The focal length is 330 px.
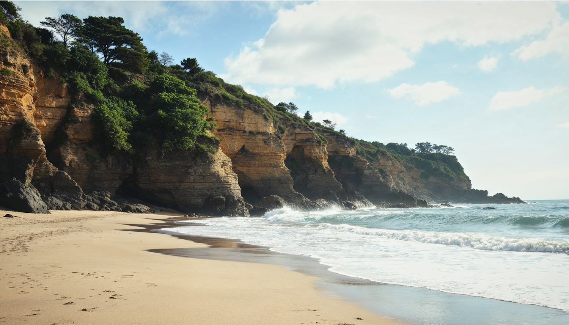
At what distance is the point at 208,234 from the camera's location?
482 inches

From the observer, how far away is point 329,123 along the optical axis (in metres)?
70.8

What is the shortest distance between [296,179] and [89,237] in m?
34.4

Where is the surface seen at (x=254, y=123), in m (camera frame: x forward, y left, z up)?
(33.75, 3.10, 3.98)

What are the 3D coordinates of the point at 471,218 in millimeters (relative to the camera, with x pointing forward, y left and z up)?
(17203, -9802, -2926)

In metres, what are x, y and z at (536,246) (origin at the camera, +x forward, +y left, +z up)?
(8.23, -6.33, -2.11)

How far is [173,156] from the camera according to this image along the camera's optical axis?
2494 cm

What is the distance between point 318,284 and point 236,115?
95.2 ft

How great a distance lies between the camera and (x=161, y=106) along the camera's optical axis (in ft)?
84.4

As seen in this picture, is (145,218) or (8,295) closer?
(8,295)

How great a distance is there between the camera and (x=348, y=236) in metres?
12.0

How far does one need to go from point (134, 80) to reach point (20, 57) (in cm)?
920

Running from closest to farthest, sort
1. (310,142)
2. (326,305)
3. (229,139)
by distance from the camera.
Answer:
(326,305) < (229,139) < (310,142)

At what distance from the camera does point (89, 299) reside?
3.26 m

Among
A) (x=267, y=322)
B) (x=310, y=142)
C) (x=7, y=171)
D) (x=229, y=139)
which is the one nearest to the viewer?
(x=267, y=322)

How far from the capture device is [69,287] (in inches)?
144

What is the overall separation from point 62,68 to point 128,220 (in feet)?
44.7

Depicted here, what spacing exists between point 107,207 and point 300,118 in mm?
31756

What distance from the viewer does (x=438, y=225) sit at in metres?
15.8

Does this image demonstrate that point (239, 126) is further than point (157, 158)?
Yes

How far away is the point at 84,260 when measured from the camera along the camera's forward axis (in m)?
5.43

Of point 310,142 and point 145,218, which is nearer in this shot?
point 145,218

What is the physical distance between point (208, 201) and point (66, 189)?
9378 millimetres
